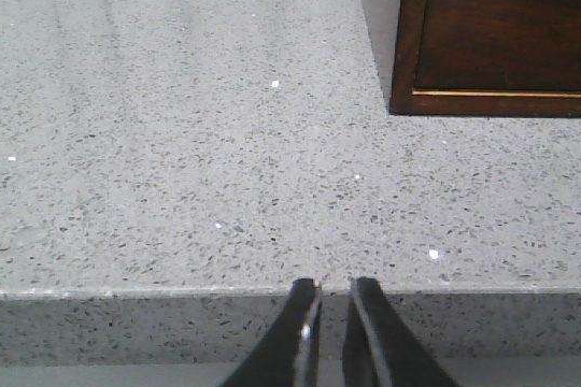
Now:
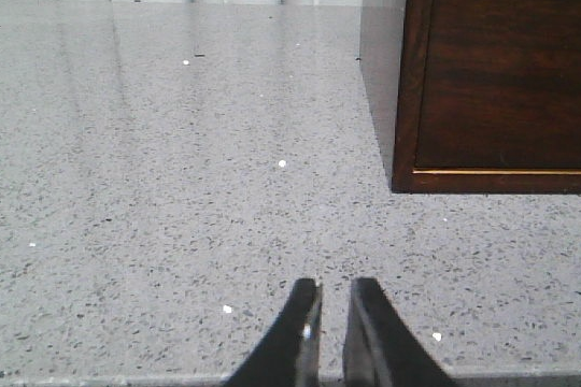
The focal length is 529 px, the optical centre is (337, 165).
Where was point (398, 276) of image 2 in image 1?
[395, 196]
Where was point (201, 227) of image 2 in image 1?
[190, 145]
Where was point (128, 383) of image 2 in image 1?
[114, 294]
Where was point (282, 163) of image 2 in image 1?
[275, 84]
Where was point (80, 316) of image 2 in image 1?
[63, 229]
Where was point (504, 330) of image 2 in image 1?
[502, 248]
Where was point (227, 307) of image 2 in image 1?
[217, 223]
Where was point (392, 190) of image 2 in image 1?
[389, 112]
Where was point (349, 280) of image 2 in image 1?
[343, 198]
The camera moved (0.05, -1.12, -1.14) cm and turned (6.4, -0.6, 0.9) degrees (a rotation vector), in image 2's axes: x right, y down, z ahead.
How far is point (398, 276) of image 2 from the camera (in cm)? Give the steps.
In image 1: (395, 196)
Lens distortion: small
Corrected for the turn = (395, 196) rotated by (-6.4, 0.6, -0.9) degrees = (402, 255)
Parallax in y = 255 - 276 = -21 px
Pixels from centre = 255 - 165 = 90 px
Depth = (focal length · move down - pixels from centre · move ahead) / parallax = (529 · (-1.12) - 90 · (-1.14)) / (-21) = (-592.48 - (-102.6)) / (-21) = -489.88 / (-21) = 23.3 cm
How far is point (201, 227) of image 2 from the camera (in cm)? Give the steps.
In image 1: (190, 145)
Lens distortion: small
Corrected for the turn = (190, 145) rotated by (-6.4, 0.6, -0.9) degrees = (196, 206)
Parallax in y = 206 - 227 = -21 px
Pixels from centre = 206 - 165 = 41 px
Depth = (focal length · move down - pixels from centre · move ahead) / parallax = (529 · (-1.12) - 41 · (-1.14)) / (-21) = (-592.48 - (-46.74)) / (-21) = -545.74 / (-21) = 26.0 cm
